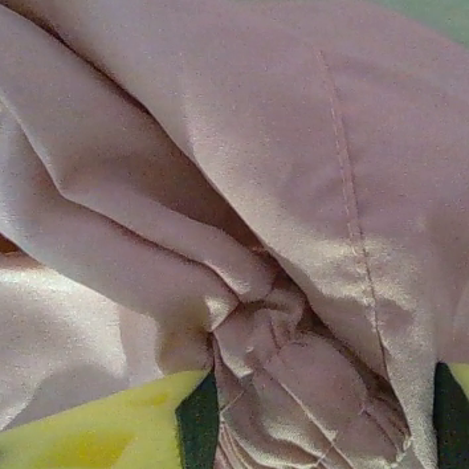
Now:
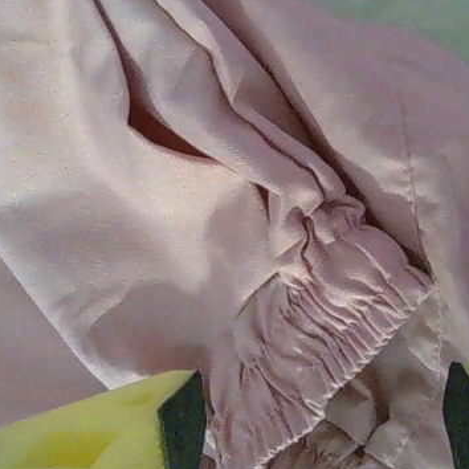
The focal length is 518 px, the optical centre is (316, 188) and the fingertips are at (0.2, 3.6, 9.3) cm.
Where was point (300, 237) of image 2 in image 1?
[200, 363]
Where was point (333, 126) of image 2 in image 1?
[237, 191]
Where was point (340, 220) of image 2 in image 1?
[262, 334]
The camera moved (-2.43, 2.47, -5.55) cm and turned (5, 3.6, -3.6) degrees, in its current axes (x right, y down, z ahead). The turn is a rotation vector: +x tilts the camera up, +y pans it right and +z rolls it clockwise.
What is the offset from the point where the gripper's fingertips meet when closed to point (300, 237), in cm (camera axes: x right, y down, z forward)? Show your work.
Same point in image 1: (200, 363)
Lens distortion: small
With the camera's turn undone = (200, 363) rotated by (-5, -3.6, 3.6) degrees = (148, 409)
Parallax in y = 409 − 237 = 172 px
Pixels from centre = 409 − 188 = 221 px
Depth = (focal length × move down − pixels from centre × move ahead) / parallax = (518 × 2.47 − 221 × (-5.55)) / 172 = (1279.46 − (-1226.55)) / 172 = 2506.01 / 172 = 14.6 cm
Right of the camera = (x − centre x) × depth / focal length = (300 − 316) × 14.6 / 518 = -0.5 cm
Down from the camera = (y − centre y) × depth / focal length = (237 − 188) × 14.6 / 518 = 1.4 cm
Offset = (right, down, depth) − fingertips = (-0.5, 1.4, 14.6) − (0.2, 3.6, 9.3) = (-0.7, -2.2, 5.3) cm
Would closing now pinch that exact spot? no
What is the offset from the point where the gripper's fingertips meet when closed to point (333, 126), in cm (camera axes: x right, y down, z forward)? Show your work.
Same point in image 1: (237, 191)
Lens distortion: small
With the camera's turn undone = (237, 191) rotated by (-5, -3.6, 3.6) degrees = (201, 231)
Parallax in x = 201 − 333 = -132 px
Pixels from centre = 201 − 316 = -115 px
Depth = (focal length × move right − pixels from centre × move ahead) / parallax = (518 × (-2.43) − (-115) × (-5.55)) / (-132) = (-1258.74 − 638.25) / (-132) = -1896.99 / (-132) = 14.4 cm
Right of the camera = (x − centre x) × depth / focal length = (333 − 316) × 14.4 / 518 = 0.5 cm
Down from the camera = (y − centre y) × depth / focal length = (126 − 188) × 14.4 / 518 = -1.7 cm
Offset = (right, down, depth) − fingertips = (0.5, -1.7, 14.4) − (0.2, 3.6, 9.3) = (0.3, -5.3, 5.1) cm
Would closing now pinch that exact spot? no
